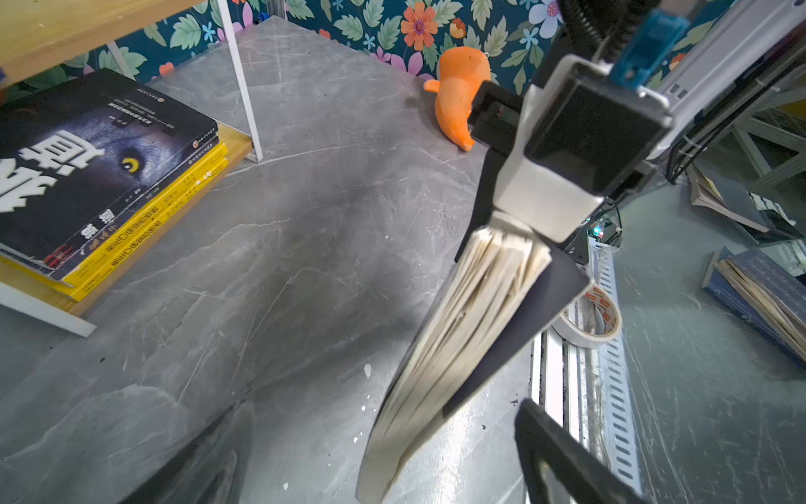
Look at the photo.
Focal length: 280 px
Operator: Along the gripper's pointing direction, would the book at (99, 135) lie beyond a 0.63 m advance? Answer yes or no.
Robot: no
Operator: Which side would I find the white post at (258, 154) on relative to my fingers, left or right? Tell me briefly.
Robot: Going by the photo, left.
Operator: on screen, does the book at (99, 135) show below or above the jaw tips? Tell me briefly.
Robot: In the picture, the book at (99, 135) is above the jaw tips.
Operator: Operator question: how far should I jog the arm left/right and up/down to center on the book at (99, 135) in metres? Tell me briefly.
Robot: Roughly 0.293 m left and 0.062 m up.
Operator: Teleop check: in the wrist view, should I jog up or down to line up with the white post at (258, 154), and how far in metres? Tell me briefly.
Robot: I'd say 0.024 m up.
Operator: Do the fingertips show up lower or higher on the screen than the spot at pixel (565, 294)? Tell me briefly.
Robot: The fingertips are lower in the image.
